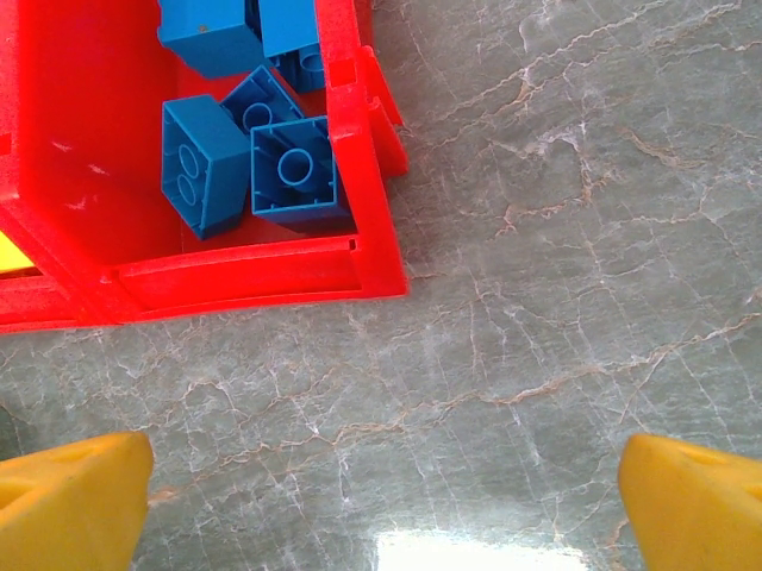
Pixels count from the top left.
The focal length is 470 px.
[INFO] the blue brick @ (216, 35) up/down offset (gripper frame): up 8 cm
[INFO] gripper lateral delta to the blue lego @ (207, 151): left 6 cm
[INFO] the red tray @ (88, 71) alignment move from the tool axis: left 11 cm, up 7 cm
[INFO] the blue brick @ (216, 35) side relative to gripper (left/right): left
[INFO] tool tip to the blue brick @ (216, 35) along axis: 14 cm
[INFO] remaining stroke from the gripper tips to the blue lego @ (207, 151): 10 cm
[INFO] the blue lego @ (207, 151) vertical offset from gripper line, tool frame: up 4 cm
